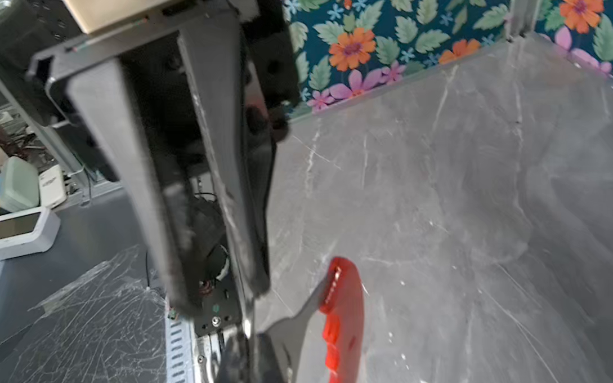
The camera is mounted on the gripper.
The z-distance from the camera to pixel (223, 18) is 119 millimeters.
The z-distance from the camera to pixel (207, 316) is 192 millimeters.
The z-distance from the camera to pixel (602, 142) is 669 millimeters.
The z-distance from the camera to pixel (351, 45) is 805 millimeters.
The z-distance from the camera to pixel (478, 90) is 778 millimeters.
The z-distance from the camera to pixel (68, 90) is 113 millimeters.
